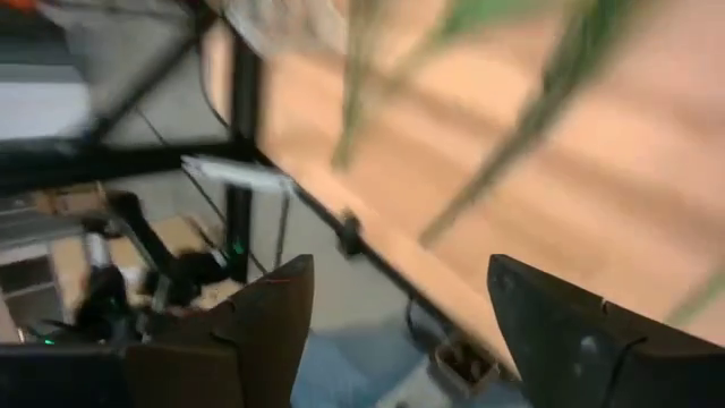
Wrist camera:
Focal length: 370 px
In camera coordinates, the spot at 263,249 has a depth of 637 mm.
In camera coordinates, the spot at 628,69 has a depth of 209 mm.
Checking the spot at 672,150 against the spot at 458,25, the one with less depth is the spot at 672,150.
